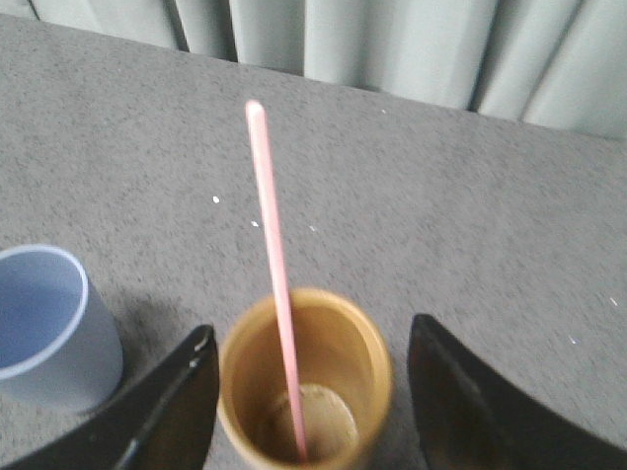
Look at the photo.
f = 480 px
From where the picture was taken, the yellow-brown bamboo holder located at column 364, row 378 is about twenty-six centimetres away.
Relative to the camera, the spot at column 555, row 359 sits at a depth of thirty-six centimetres.
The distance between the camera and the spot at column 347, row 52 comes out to fifty-three centimetres.
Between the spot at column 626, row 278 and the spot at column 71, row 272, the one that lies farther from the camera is the spot at column 626, row 278.
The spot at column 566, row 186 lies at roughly forty-six centimetres from the camera.
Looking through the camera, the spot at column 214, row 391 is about ten centimetres away.
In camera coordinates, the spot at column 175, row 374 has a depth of nine centimetres.
